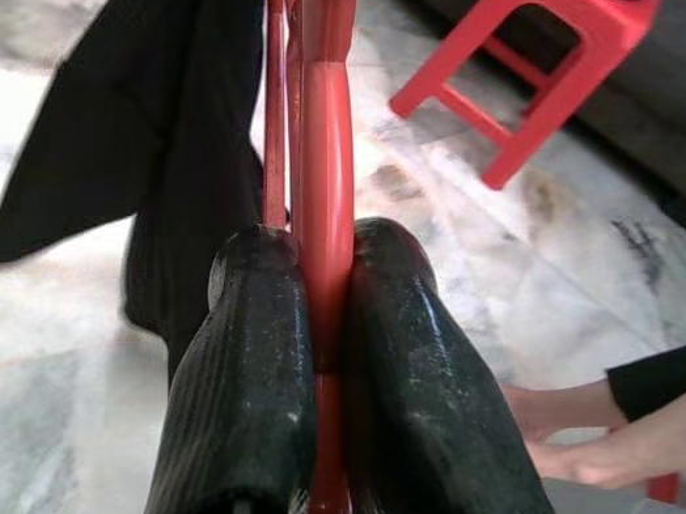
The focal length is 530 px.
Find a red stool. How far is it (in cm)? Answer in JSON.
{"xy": [610, 25], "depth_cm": 96.3}
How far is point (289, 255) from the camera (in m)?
0.077
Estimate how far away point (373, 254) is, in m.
0.076
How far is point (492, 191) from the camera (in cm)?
126.7
